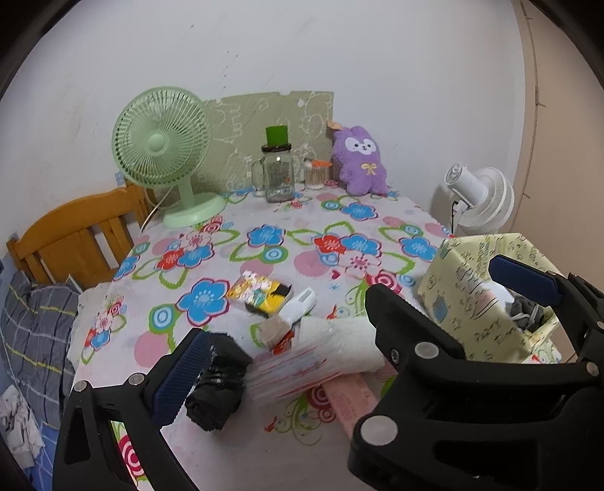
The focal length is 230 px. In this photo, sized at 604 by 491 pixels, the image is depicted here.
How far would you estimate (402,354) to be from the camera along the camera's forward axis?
6.5 cm

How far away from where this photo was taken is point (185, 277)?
0.348 m

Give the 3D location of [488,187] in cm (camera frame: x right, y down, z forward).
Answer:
(66.1, -27.3, 60.7)

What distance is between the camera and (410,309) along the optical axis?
75 millimetres

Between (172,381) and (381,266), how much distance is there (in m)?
0.332

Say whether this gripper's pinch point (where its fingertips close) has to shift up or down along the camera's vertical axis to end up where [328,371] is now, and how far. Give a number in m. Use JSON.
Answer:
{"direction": "down", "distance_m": 0.057}

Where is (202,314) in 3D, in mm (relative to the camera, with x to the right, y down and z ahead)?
(-136, 67, 286)

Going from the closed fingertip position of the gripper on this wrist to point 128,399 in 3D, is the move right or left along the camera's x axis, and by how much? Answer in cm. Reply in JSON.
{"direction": "left", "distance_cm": 6.0}

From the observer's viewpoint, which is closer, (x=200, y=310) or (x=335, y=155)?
(x=200, y=310)

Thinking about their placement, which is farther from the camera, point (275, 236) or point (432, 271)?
point (275, 236)

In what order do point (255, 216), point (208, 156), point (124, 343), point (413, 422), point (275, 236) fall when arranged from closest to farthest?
point (413, 422), point (124, 343), point (275, 236), point (255, 216), point (208, 156)

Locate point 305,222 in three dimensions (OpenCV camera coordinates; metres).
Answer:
(0.003, -0.085, 0.474)

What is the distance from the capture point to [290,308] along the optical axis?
10.29 inches

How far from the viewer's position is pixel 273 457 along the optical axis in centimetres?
15.1

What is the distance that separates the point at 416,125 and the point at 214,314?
0.816 metres

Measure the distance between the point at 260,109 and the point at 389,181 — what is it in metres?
0.492

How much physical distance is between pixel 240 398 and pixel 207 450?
0.222ft

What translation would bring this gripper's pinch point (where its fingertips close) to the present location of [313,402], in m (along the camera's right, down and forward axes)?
(0.009, 0.099, 0.066)

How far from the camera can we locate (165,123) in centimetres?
31.2

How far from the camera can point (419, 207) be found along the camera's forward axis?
0.535 meters

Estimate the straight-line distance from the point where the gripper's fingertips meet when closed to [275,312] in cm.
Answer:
14.0

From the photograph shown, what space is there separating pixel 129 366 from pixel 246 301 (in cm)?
18.5

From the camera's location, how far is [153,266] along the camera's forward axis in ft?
1.228

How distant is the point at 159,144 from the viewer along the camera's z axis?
1.073ft

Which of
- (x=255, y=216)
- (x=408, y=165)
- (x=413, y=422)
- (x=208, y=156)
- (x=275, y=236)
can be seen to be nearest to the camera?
(x=413, y=422)

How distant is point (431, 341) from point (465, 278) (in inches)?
7.13
